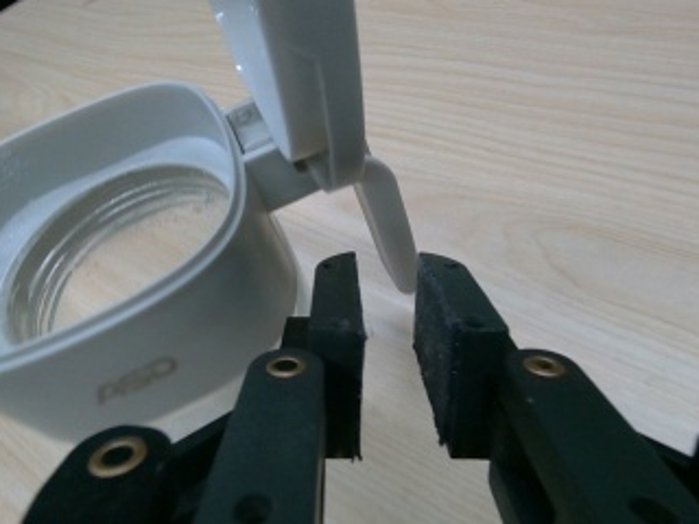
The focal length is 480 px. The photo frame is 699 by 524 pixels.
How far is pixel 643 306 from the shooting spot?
0.561 feet

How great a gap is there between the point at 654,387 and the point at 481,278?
6.8cm

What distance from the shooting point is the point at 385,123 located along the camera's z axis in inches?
10.19

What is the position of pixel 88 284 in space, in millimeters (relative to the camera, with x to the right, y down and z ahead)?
(-128, 11, 231)

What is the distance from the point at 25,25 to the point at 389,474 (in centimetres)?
54.1

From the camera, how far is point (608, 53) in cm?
25.7

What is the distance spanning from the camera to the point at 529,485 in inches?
2.57

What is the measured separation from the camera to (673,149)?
0.689 feet

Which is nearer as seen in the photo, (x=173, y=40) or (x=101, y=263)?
(x=101, y=263)

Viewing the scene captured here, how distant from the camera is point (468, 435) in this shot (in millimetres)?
78

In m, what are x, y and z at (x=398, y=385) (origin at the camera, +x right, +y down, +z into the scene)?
(0.018, 0.044, 0.171)

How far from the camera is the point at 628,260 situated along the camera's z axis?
0.599 ft

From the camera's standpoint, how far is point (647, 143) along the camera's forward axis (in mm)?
215

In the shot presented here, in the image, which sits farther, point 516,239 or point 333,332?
point 516,239

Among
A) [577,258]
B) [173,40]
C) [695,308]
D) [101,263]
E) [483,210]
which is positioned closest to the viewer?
[695,308]

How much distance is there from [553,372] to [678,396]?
0.374ft

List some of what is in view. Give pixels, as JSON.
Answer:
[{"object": "lid", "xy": [304, 75]}]

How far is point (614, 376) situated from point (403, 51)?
22.6cm
